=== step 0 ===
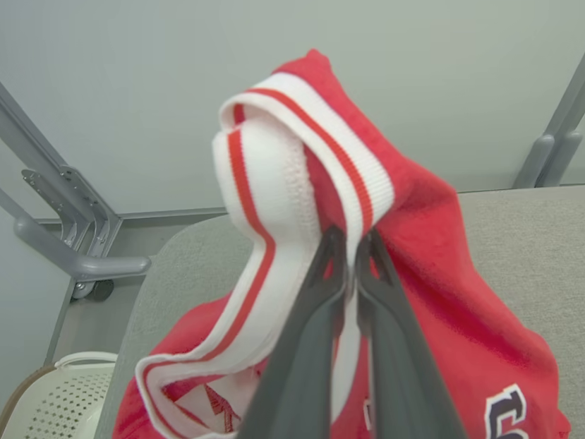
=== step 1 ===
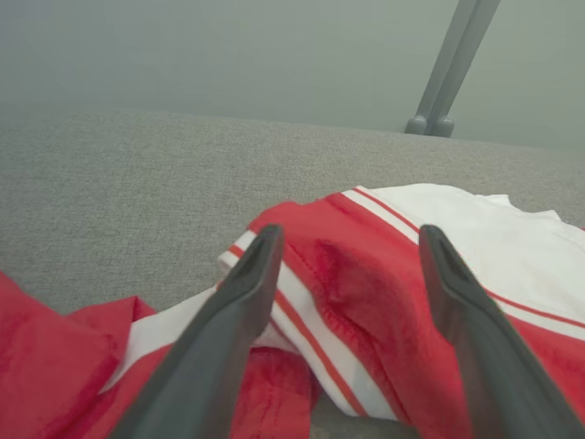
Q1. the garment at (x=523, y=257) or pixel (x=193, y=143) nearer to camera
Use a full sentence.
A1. Between the garment at (x=523, y=257) and pixel (x=193, y=143), the one that comes first in depth is the garment at (x=523, y=257).

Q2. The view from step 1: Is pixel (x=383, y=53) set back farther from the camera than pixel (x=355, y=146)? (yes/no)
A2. Yes

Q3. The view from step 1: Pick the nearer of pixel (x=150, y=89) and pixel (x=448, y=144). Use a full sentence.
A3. Of pixel (x=150, y=89) and pixel (x=448, y=144), nearest the camera position is pixel (x=448, y=144).

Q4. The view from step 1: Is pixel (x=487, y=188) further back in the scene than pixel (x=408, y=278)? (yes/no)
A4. Yes

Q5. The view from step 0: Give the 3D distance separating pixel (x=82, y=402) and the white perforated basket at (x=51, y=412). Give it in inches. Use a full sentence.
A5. Between pixel (x=82, y=402) and the white perforated basket at (x=51, y=412), the distance is 1.7 inches.

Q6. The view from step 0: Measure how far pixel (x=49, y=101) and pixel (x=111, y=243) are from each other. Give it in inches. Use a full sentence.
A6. The distance from pixel (x=49, y=101) to pixel (x=111, y=243) is 12.8 inches.

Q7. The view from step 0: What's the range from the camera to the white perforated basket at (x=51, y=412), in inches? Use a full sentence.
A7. Relative to the camera, the white perforated basket at (x=51, y=412) sits at a depth of 23.2 inches.

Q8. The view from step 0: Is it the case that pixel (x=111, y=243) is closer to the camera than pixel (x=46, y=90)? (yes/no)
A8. No

